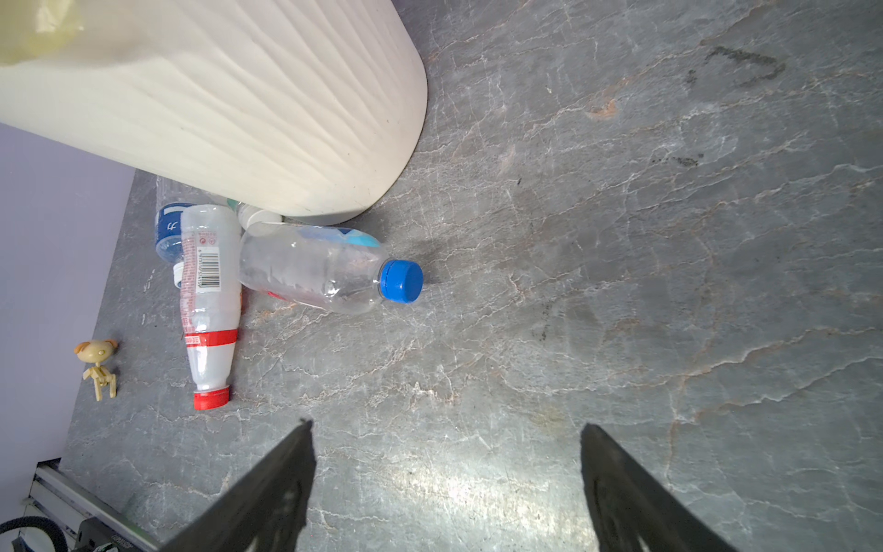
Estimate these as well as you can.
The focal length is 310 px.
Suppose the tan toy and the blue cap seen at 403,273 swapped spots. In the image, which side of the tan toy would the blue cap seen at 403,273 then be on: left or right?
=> Left
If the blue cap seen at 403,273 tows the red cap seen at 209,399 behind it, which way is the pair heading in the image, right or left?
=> Right
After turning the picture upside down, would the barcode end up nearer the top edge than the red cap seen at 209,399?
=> No
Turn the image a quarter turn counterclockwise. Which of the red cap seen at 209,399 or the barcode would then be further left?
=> The barcode
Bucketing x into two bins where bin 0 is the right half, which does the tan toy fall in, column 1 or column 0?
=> Column 1
